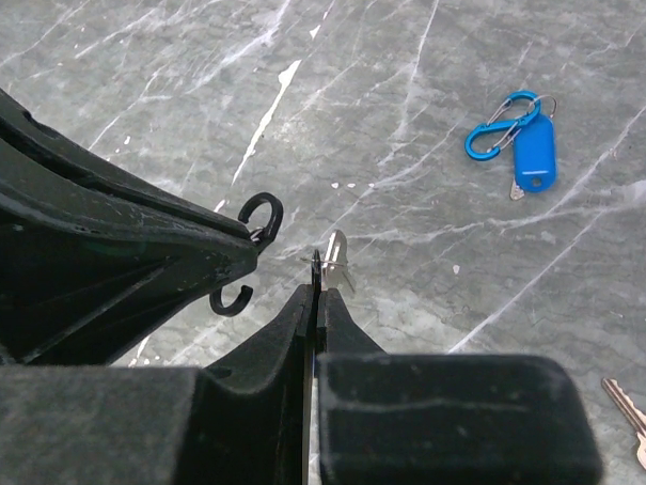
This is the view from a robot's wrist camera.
The z-distance from the camera to the point at (643, 390) is 21.1 centimeters.
The estimated depth of the point at (285, 480) from the camera is 7.0 centimeters.
Looking at the point at (31, 266) and the point at (473, 193), the one further back is the point at (473, 193).
From the viewpoint of this photo, the point at (92, 106) is 34.5 centimeters away.
In camera coordinates, the point at (376, 41) has a depth of 28.7 centimeters.
The distance from the camera to the point at (81, 216) is 9.4 centimeters.
The estimated distance from the point at (473, 193) to the point at (643, 390) is 13.6 centimeters.
